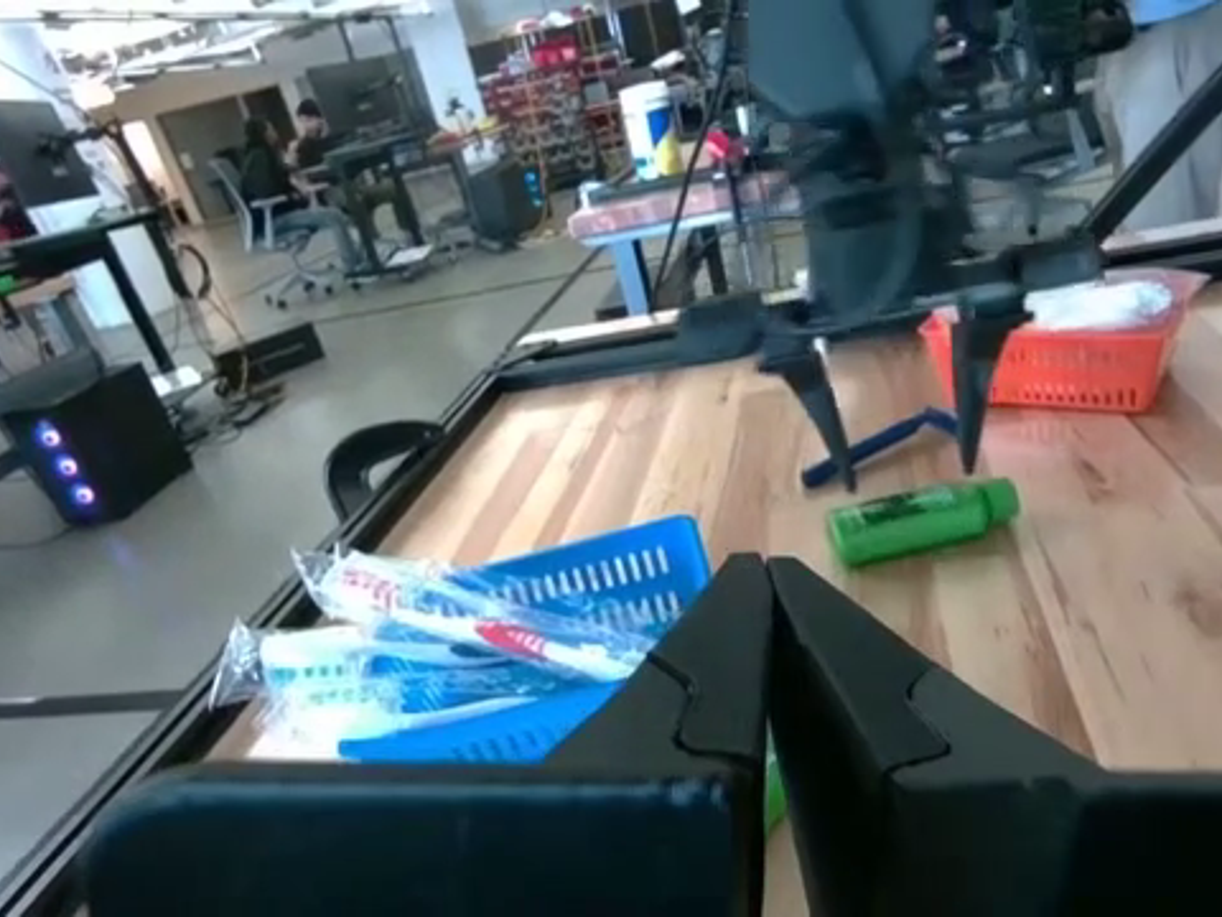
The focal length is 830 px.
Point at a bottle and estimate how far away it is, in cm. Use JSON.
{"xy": [933, 518], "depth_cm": 43.4}
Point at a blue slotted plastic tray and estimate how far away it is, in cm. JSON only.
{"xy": [640, 569], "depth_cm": 41.7}
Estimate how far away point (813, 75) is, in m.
0.29
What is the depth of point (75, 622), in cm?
245.6
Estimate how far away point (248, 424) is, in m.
3.78
